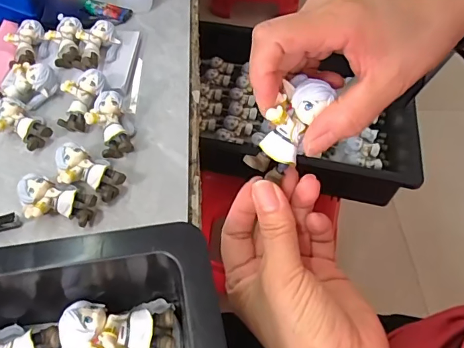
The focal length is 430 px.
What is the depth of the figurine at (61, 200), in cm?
33.8
